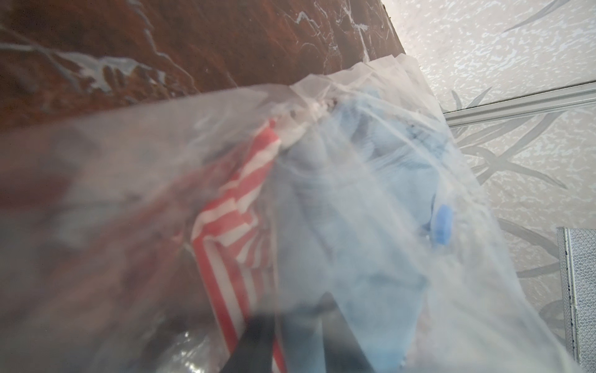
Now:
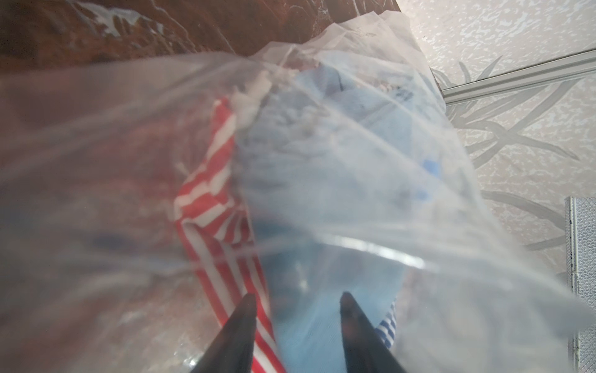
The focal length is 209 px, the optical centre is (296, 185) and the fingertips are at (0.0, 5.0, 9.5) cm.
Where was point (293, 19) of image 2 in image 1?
[304, 57]
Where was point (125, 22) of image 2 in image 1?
[119, 73]
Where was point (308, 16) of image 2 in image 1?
[319, 54]
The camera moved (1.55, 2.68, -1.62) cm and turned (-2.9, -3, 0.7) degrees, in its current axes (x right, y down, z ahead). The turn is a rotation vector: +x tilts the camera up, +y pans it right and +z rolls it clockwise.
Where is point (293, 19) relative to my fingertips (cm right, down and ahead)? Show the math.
Same point in image 1: (304, 57)
Lens distortion: small, but non-square pixels can throw off triangulation
Depth by eye ≈ 16.4 cm
Right of the camera ≈ -0.3 cm
Down from the camera ≈ -12.2 cm
Offset = (right, down, depth) − fingertips = (-0.3, -12.2, 16.4) − (0.0, 5.0, 9.5) = (-0.3, -17.2, 6.9) cm
Between the fingers? no
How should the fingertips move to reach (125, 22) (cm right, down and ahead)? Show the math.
Same point in image 1: (119, 73)
Lens distortion: small, but non-square pixels can throw off triangulation
Depth by eye ≈ 9.2 cm
Right of the camera ≈ -7.6 cm
Down from the camera ≈ -6.7 cm
Offset = (right, down, depth) − fingertips = (-7.6, -6.7, 9.2) − (0.0, 5.0, 9.5) = (-7.6, -11.7, -0.3) cm
Between the fingers? no
